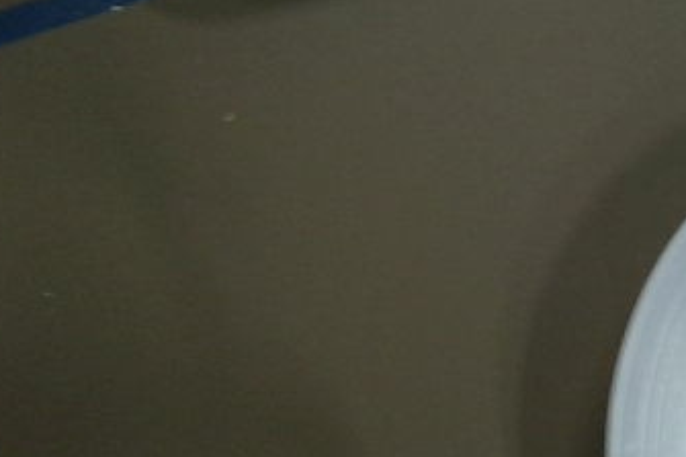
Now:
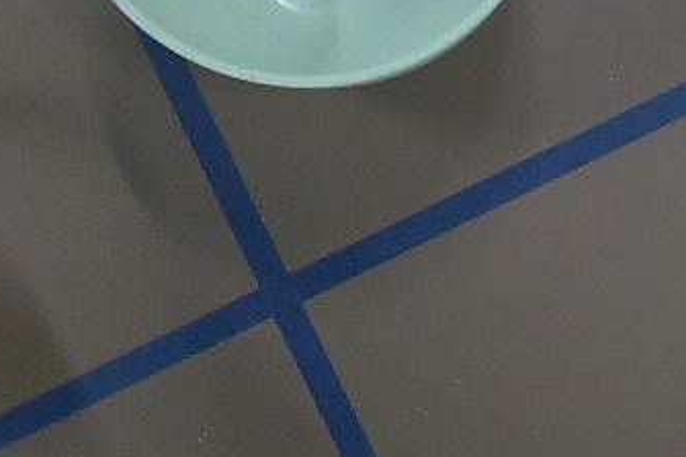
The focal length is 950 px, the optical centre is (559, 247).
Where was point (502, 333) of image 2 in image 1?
out of view
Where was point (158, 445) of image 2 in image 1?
out of view
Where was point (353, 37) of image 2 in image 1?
out of view
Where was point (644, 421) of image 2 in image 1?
out of view
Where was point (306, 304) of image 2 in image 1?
out of view
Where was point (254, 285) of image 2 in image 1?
out of view
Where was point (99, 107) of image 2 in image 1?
out of view
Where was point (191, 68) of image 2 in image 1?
out of view
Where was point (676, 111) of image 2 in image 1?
out of view
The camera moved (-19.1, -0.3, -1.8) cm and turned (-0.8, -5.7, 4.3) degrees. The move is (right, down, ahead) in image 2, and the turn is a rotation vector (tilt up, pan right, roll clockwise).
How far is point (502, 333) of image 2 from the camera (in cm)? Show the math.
Match in image 1: out of view, so can't triangulate
Depth by eye ~ 30.4 cm
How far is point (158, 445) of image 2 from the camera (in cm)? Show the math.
Match in image 1: out of view, so can't triangulate
Depth by eye ~ 29.9 cm
